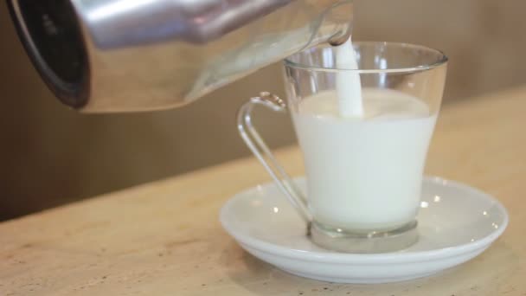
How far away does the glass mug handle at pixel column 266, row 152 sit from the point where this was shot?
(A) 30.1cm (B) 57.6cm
(B) 57.6cm

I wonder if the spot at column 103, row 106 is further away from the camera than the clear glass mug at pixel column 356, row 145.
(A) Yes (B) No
(B) No

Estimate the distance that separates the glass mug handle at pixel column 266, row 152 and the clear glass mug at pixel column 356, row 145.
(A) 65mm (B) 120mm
(A) 65mm

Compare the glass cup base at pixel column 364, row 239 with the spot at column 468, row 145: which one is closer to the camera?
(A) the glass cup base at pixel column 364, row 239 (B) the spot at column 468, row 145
(A) the glass cup base at pixel column 364, row 239

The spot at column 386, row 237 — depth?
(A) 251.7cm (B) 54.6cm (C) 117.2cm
(B) 54.6cm

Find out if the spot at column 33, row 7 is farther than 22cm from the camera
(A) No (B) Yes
(B) Yes

